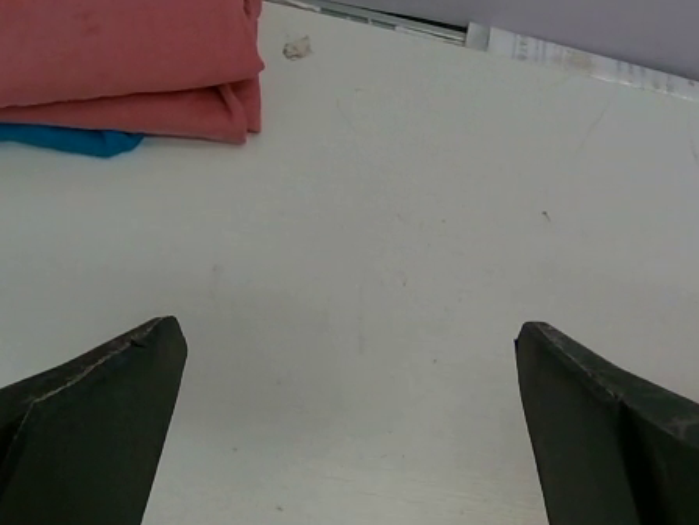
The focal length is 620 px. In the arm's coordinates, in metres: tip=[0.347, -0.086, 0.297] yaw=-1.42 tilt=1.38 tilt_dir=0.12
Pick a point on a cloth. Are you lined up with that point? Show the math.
Cloth: at (56, 138)
Going straight down, the gripper lands at: (286, 496)
Offset right in the picture ≈ -0.196 m
Offset up in the picture ≈ 0.252 m
Picture right, in the arm's axes = (cos(yaw), sin(yaw)) = (cos(-1.42), sin(-1.42)) = (0.150, -0.989)
Picture up, in the arm's axes = (-sin(yaw), cos(yaw)) = (0.989, 0.150)
Move = offset right × picture right + offset up × picture up = -0.196 × (0.150, -0.989) + 0.252 × (0.989, 0.150) = (0.220, 0.232) m
Target = tip + move = (0.347, -0.086) + (0.220, 0.232) = (0.567, 0.146) m
Length of the move = √(0.220² + 0.232²) = 0.320 m
Lined up (within 0.02 m)? 0.320 ≥ 0.02, so no
